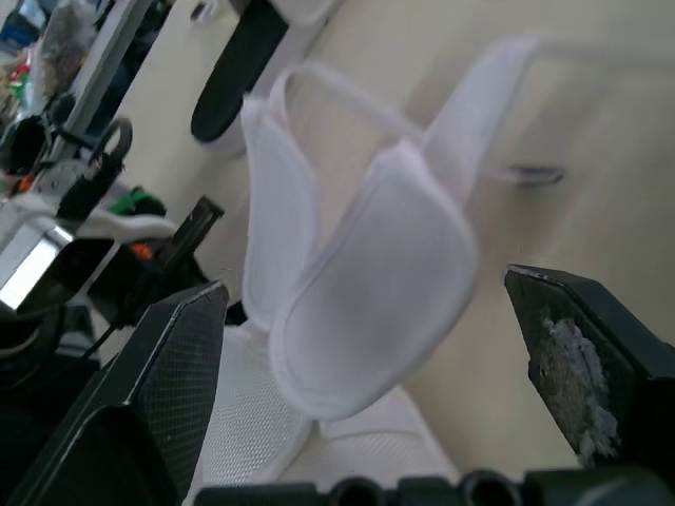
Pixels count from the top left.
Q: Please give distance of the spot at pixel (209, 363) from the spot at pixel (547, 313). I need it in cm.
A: From the spot at pixel (209, 363) to the spot at pixel (547, 313) it is 7.1 cm.
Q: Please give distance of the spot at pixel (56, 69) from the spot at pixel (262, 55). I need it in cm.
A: From the spot at pixel (56, 69) to the spot at pixel (262, 55) it is 100.5 cm.
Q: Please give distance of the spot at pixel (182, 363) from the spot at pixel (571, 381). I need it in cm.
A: From the spot at pixel (182, 363) to the spot at pixel (571, 381) it is 7.0 cm.
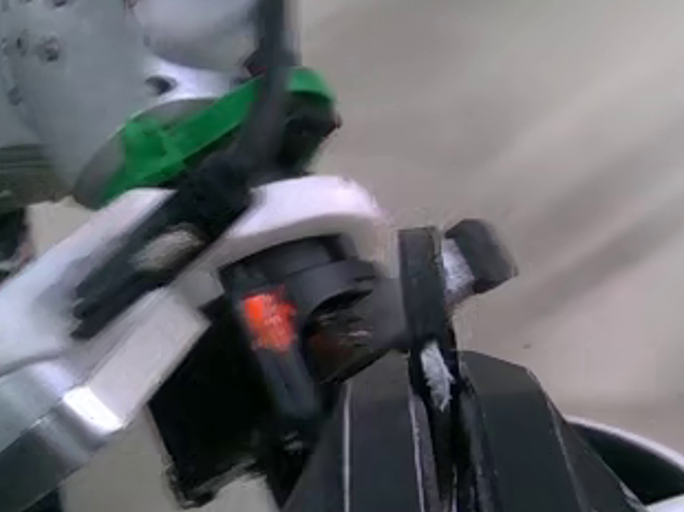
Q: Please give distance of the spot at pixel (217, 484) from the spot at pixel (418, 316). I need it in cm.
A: From the spot at pixel (217, 484) to the spot at pixel (418, 316) it is 10.1 cm.
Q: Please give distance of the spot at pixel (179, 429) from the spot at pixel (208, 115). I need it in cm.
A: From the spot at pixel (179, 429) to the spot at pixel (208, 115) it is 6.6 cm.
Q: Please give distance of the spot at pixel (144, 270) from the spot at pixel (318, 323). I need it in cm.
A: From the spot at pixel (144, 270) to the spot at pixel (318, 323) it is 4.3 cm.
